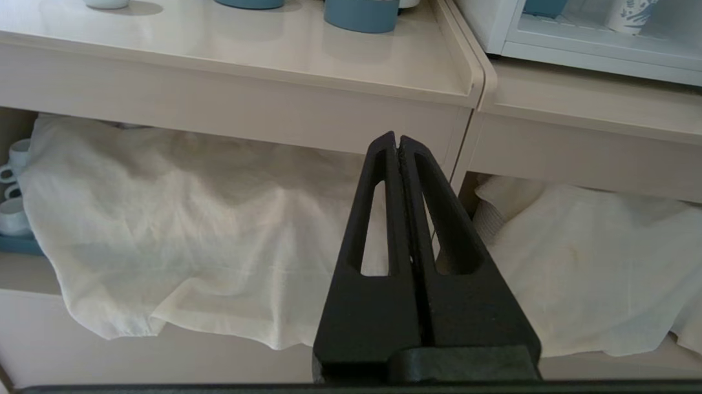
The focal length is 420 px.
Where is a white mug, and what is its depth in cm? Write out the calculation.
Pixel: (11, 218)
Endpoints: (5, 201), (15, 235)
Apparent size = √((15 − 5)² + (235 − 201)²) = 35 px
Real size ≈ 7.0 cm
Distance = focal length × real size / apparent size = 420 × 7.0 / 35 = 84.0 cm
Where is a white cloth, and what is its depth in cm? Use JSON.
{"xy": [189, 221], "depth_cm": 76.0}
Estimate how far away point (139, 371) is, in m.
0.89
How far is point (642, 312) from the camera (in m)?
0.79
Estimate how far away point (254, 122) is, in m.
0.54
